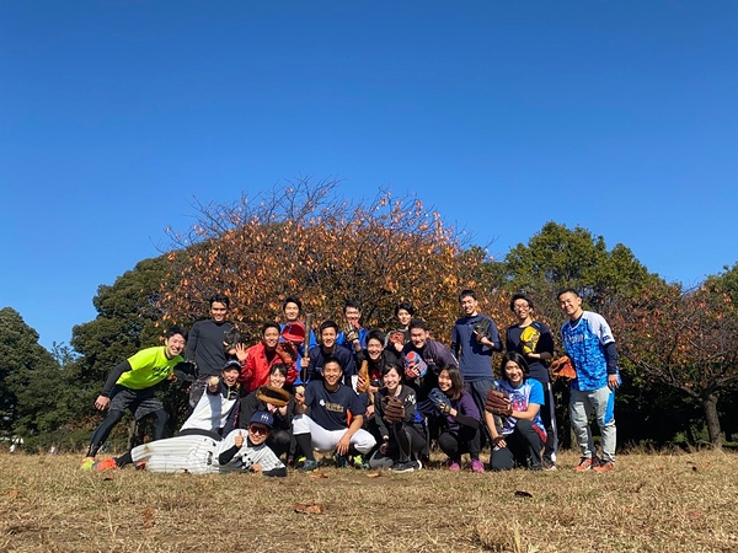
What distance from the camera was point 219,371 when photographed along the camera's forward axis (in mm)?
6938

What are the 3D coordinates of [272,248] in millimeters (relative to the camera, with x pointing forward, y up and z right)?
(13672, 675, -2355)

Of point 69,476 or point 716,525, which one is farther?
point 69,476

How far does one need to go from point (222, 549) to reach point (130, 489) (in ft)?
6.04

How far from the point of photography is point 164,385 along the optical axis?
2191 cm

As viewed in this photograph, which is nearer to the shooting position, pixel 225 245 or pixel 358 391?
pixel 358 391

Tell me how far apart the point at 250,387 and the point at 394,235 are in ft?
20.9

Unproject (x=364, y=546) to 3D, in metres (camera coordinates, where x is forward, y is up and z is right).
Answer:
(2.58, -1.24, -0.02)

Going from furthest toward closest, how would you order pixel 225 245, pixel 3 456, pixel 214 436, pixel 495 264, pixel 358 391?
pixel 495 264, pixel 225 245, pixel 3 456, pixel 358 391, pixel 214 436

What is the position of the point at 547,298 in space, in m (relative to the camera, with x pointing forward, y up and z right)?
(22.14, -0.85, 7.07)

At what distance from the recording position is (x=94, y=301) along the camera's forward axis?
94.8ft

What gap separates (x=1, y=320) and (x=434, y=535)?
36708mm

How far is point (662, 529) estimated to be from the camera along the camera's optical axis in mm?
2777

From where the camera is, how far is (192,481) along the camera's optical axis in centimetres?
467

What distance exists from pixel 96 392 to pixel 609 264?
25403mm

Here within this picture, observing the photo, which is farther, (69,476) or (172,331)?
(172,331)

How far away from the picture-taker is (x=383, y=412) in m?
6.20

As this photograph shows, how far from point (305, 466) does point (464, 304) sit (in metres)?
2.63

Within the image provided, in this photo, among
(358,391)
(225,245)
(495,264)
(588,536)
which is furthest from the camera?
(495,264)

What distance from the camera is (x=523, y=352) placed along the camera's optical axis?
642cm

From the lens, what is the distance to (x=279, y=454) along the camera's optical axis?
6.08 metres

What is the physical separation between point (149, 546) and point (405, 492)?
6.54ft

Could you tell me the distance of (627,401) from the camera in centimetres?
2203
